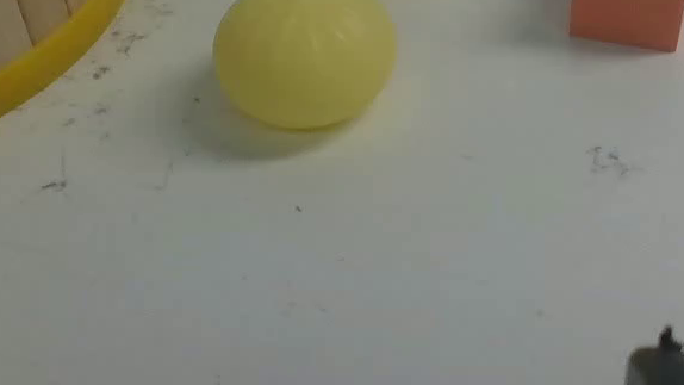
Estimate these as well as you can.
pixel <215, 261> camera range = 29.0cm
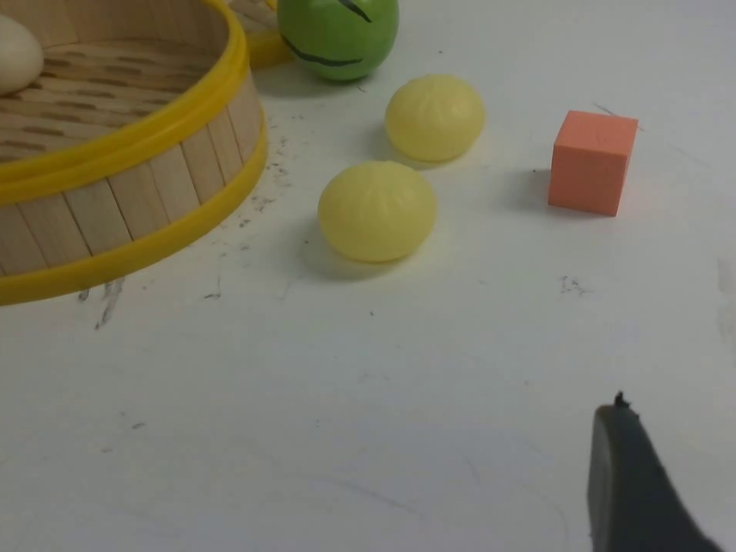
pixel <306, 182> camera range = 37.9cm
